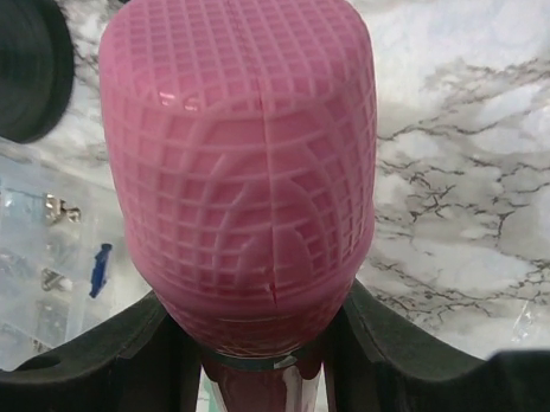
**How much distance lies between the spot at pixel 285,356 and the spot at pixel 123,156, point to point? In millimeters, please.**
Just about 50 mm.

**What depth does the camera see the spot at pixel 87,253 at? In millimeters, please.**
The camera is 322 mm from the spot at pixel 87,253.

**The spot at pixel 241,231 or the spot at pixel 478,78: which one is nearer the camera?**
The spot at pixel 241,231 is closer to the camera.

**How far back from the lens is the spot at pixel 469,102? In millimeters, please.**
Its depth is about 220 mm.

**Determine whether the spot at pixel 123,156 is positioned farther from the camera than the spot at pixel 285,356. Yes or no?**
no

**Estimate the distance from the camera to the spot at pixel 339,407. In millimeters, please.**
Roughly 89 mm from the viewpoint.

